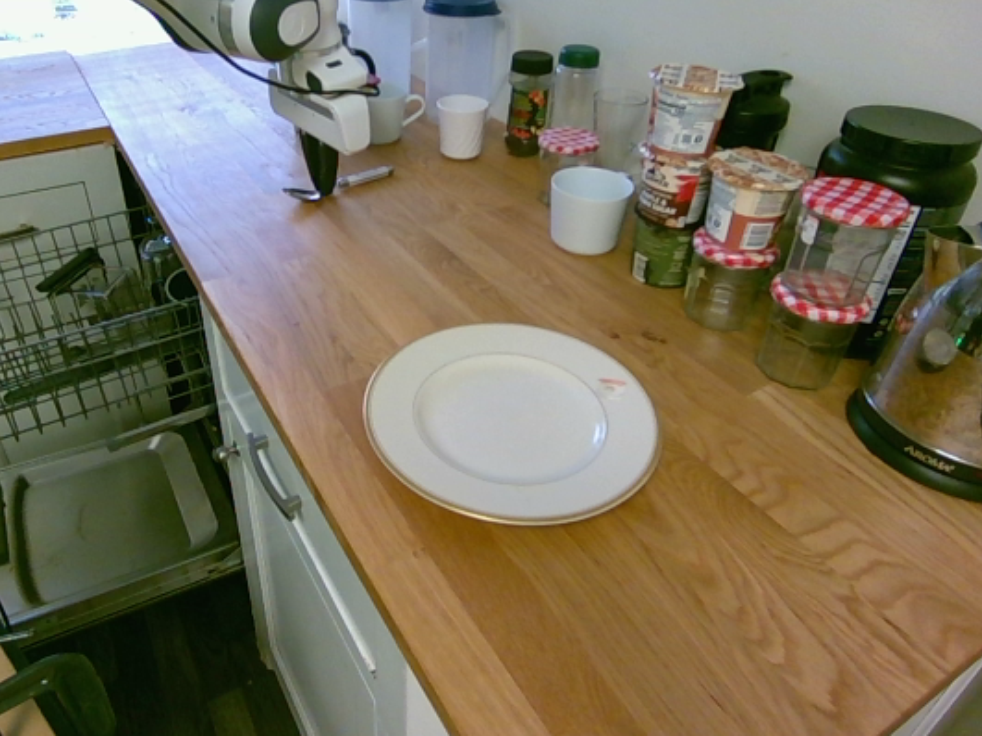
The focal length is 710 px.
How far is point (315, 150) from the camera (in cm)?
101.5
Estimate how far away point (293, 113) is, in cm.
99.1
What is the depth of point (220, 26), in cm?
79.4
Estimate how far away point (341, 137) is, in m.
0.900
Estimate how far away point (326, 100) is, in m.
0.882
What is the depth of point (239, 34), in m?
0.785
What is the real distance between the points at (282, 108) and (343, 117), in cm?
16.7
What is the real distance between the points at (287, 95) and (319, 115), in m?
0.083
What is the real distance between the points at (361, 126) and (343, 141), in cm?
3.0
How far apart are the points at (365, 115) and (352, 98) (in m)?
0.027
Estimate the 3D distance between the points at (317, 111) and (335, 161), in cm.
8.3
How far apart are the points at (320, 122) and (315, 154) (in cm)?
8.8
